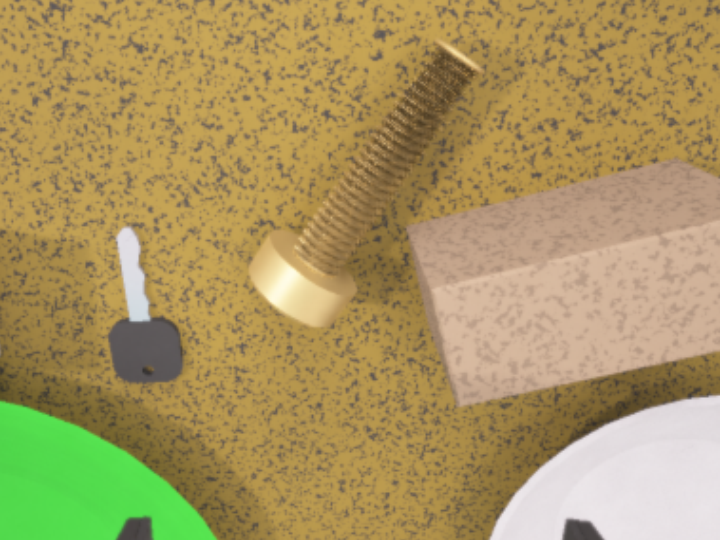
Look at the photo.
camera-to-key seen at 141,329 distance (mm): 207
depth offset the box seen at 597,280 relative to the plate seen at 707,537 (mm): -94
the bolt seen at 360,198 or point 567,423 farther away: point 567,423
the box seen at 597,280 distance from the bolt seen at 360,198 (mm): 62
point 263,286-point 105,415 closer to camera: point 263,286
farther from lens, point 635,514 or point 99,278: point 635,514
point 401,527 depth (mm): 251
